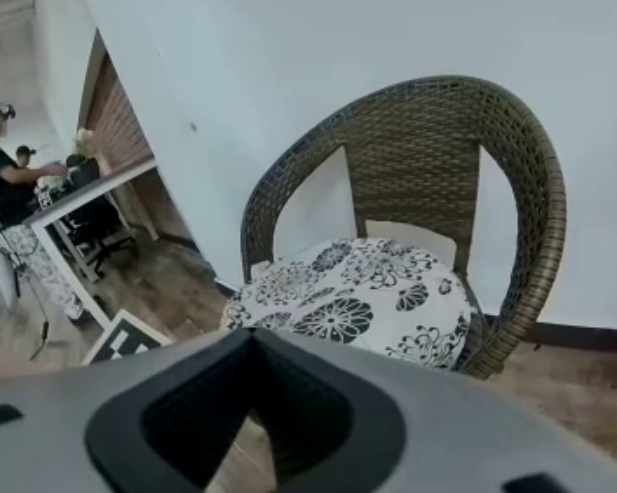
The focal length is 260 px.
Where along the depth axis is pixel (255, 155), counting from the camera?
764mm.
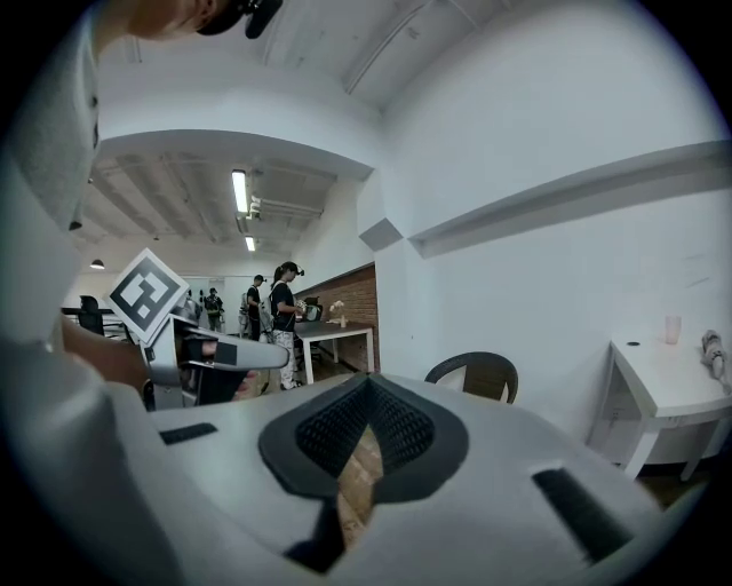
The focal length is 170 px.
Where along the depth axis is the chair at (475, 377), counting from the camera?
859mm.
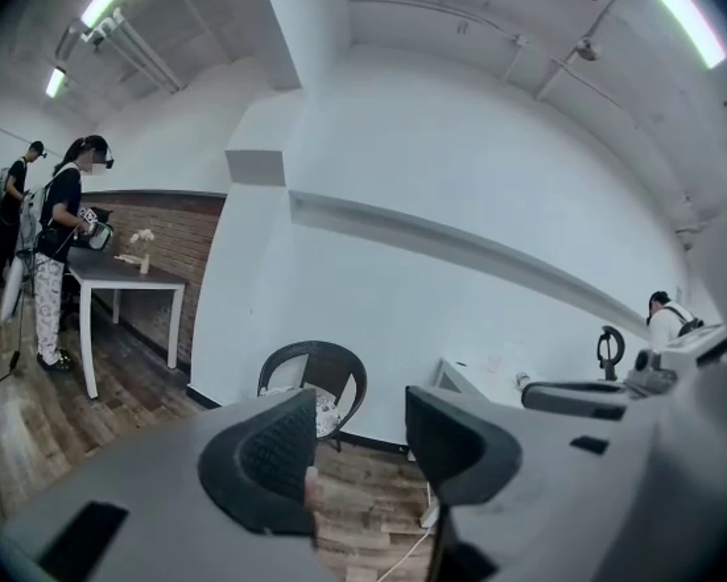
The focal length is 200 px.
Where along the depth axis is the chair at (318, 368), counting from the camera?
1088mm.
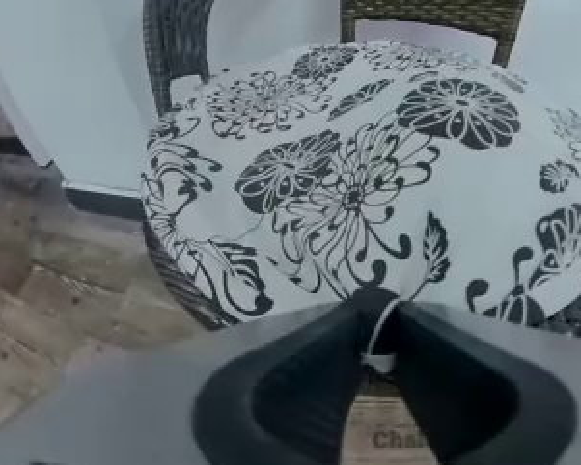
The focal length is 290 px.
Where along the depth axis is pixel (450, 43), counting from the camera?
298mm.
